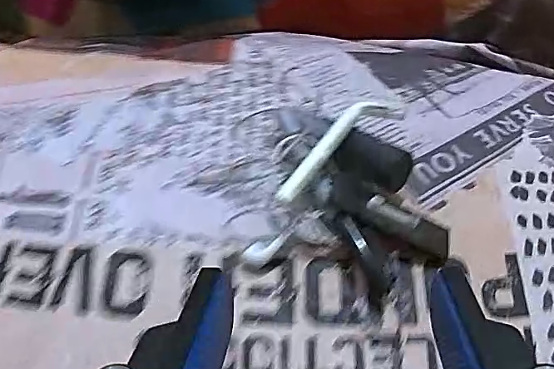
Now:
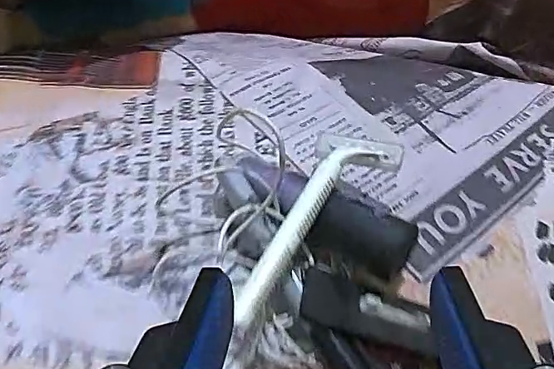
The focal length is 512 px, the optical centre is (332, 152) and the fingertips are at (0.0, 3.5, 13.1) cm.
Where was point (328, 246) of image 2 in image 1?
[349, 164]
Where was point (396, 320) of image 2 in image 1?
[394, 217]
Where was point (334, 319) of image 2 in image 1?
[352, 208]
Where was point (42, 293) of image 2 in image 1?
[139, 195]
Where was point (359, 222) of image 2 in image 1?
[371, 150]
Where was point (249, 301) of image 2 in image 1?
[293, 188]
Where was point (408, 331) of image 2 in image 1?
[402, 225]
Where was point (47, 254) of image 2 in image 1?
[144, 171]
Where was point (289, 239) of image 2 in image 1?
[322, 152]
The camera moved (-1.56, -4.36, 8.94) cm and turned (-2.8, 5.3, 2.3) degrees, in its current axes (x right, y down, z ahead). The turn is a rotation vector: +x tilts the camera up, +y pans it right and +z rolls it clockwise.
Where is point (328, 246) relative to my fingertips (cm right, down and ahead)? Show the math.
Same point in image 1: (349, 164)
Lens distortion: small
Corrected for the turn = (349, 164) rotated by (2.8, -5.3, -2.3) degrees = (302, 139)
Disparity in y = 139 - 246 = -107 px
Pixels from centre = 139 - 152 = -13 px
Depth = (focal length * move down - pixels from centre * move ahead) / disparity = (512 * (-4.36) - (-13) * 8.94) / (-107) = (-2232.32 - (-116.22)) / (-107) = -2116.1 / (-107) = 19.8 cm
Right of the camera = (x - centre x) * depth / focal length = (328 - 332) * 19.8 / 512 = -0.2 cm
Down from the camera = (y - centre y) * depth / focal length = (246 - 152) * 19.8 / 512 = 3.6 cm
From the fingertips = (right, down, depth) - fingertips = (-0.2, 3.6, 19.8) - (0.0, 3.5, 13.1) = (-0.2, 0.1, 6.7) cm
Between the fingers? no
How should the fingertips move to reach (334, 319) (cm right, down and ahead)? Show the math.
Same point in image 1: (352, 208)
Lens distortion: small
Corrected for the turn = (352, 208) rotated by (2.8, -5.3, -2.3) degrees = (306, 183)
Disparity in y = 183 - 319 = -136 px
Pixels from centre = 183 - 152 = 31 px
Depth = (focal length * move down - pixels from centre * move ahead) / disparity = (512 * (-4.36) - 31 * 8.94) / (-136) = (-2232.32 - 277.14) / (-136) = -2509.46 / (-136) = 18.5 cm
Right of the camera ≈ 0.1 cm
Down from the camera ≈ 6.3 cm
From the fingertips = (right, down, depth) - fingertips = (0.1, 6.3, 18.5) - (0.0, 3.5, 13.1) = (0.1, 2.8, 5.4) cm
Between the fingers? no
